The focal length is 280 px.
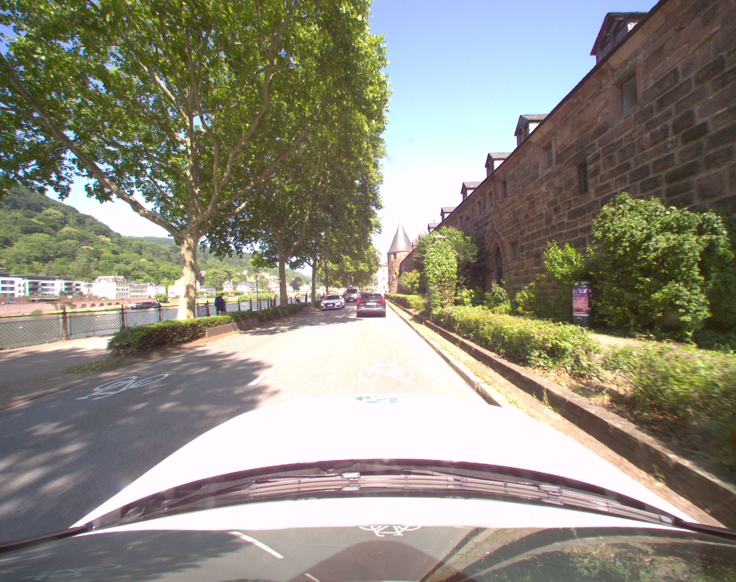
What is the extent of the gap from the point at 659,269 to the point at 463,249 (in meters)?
13.8

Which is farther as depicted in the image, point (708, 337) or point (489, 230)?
point (489, 230)

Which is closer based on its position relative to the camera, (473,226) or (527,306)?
(527,306)

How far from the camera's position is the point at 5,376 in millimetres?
6069

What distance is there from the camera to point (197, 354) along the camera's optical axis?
7.79 metres

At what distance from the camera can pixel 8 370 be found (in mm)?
6680

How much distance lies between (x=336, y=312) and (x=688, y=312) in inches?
725

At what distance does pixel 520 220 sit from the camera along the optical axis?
15.5 m

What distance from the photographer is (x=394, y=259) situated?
79517 millimetres

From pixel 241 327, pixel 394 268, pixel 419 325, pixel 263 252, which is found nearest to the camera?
pixel 419 325

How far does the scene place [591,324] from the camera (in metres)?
8.17

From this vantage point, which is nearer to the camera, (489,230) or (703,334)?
(703,334)

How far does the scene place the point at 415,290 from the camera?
41.1 metres

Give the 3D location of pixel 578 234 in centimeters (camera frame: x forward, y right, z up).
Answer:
(1119, 863, 230)

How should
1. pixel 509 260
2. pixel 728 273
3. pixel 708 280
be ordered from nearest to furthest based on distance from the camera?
pixel 728 273
pixel 708 280
pixel 509 260

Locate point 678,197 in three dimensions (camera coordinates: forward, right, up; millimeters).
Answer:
(7401, 8500, 2519)

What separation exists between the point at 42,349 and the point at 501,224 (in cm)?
2184

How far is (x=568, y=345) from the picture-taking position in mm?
3791

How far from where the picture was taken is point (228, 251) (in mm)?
27207

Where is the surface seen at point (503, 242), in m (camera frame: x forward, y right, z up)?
(17.43, 8.62, 3.07)

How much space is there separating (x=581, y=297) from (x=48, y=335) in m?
18.8

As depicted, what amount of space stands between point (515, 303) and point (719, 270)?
820cm

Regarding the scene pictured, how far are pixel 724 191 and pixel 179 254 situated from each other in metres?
18.0
